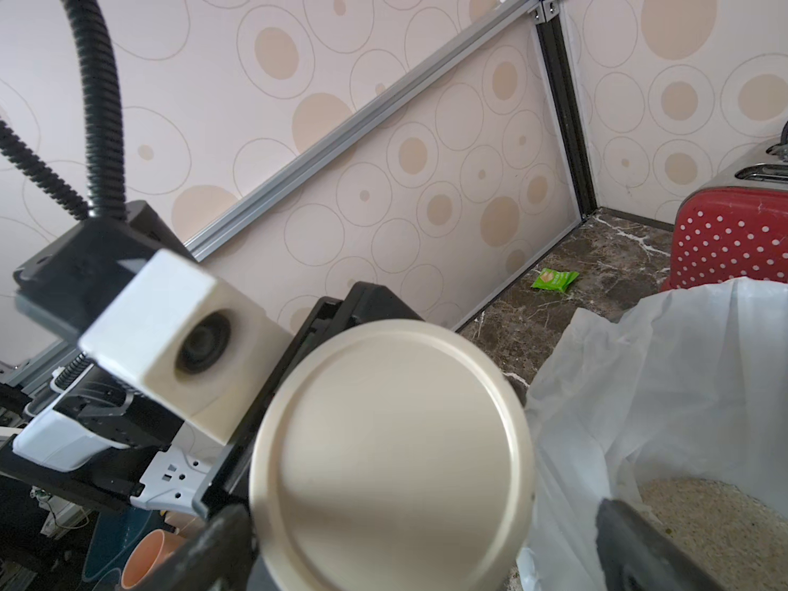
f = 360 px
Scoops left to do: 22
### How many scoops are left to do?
22 scoops

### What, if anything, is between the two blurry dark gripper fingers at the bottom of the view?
A round, cream-coloured object with a raised rim is between the fingers.

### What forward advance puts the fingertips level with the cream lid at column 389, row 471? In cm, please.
0.9 cm

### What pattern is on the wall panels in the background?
The wall panels have a pattern of beige circles and thin rings.

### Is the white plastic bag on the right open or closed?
Open

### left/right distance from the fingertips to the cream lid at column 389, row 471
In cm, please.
left: 1.0 cm

